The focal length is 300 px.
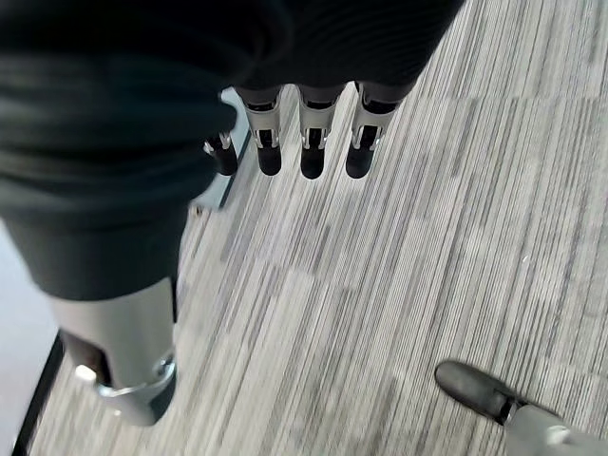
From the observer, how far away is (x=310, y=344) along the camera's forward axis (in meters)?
0.660

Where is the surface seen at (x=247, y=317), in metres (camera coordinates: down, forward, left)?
(0.187, 0.747, 0.106)

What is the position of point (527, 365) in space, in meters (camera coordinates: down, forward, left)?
(0.200, 0.488, -0.388)

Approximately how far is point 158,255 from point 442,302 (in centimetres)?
60.8

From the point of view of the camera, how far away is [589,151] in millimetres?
515

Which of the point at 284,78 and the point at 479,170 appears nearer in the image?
the point at 284,78

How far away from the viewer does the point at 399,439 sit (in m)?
0.541

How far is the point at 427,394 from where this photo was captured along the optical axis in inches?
21.26

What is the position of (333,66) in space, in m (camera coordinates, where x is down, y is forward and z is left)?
(-0.052, 0.089, -0.013)

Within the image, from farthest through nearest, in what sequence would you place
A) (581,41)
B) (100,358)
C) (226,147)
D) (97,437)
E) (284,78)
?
(97,437), (581,41), (226,147), (284,78), (100,358)

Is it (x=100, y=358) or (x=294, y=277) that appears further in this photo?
(x=294, y=277)

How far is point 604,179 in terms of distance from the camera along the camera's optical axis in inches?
19.49

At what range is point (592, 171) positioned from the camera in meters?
0.506

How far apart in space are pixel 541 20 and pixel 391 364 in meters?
0.761

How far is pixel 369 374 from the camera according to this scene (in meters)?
0.592

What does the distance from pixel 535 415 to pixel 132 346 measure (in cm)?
57.5

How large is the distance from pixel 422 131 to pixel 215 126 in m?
0.711

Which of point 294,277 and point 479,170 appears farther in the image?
point 294,277

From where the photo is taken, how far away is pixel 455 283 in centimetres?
56.2

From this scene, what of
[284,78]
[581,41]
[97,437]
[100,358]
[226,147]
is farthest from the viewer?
[97,437]

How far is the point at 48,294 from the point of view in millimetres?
53

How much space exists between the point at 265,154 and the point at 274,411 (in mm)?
632

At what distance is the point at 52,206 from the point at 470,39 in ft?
2.902
